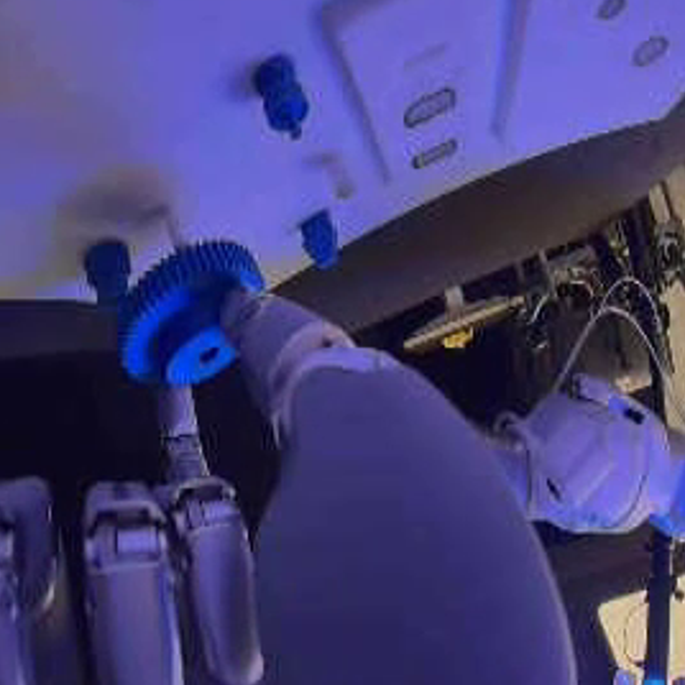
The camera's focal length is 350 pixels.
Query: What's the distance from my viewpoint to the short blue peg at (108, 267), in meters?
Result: 0.135
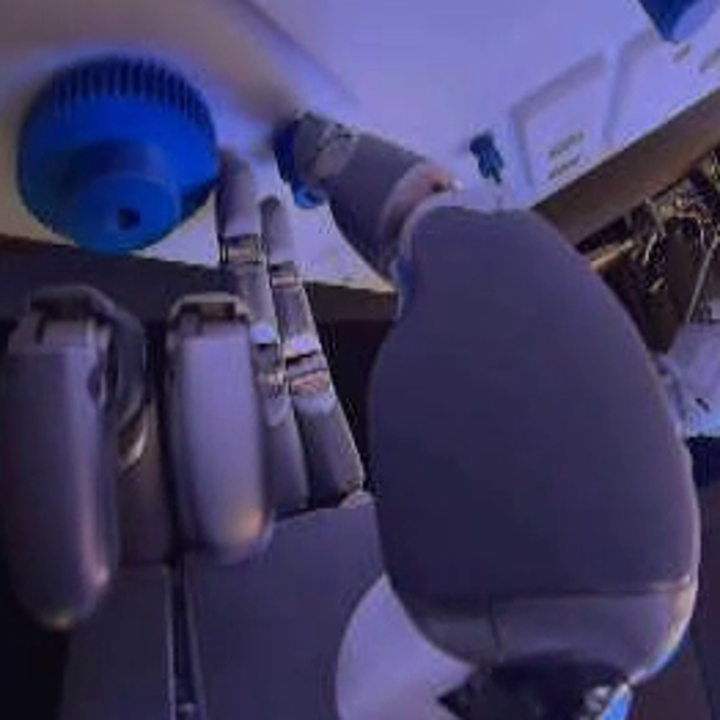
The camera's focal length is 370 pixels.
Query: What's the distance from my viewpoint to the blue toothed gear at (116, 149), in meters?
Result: 0.076
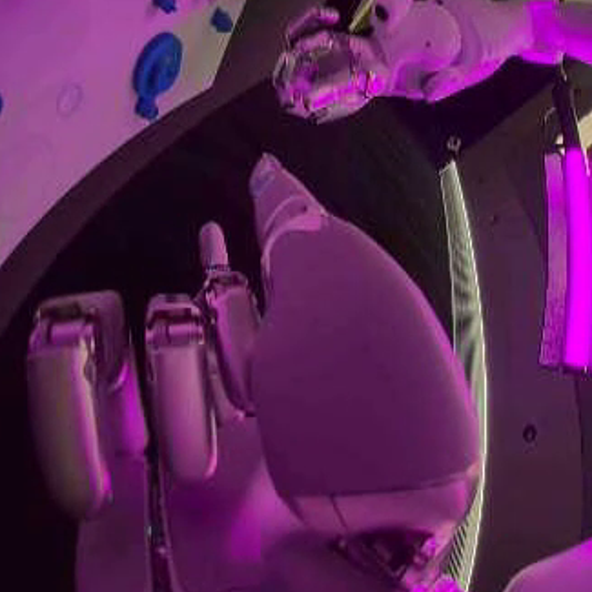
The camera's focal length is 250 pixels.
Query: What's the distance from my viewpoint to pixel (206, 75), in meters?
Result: 0.300
